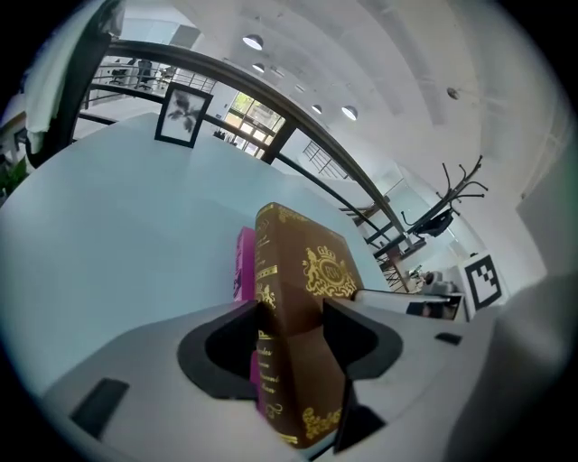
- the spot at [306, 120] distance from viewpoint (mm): 515
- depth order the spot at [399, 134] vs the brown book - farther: spot at [399, 134]
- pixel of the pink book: [244, 267]
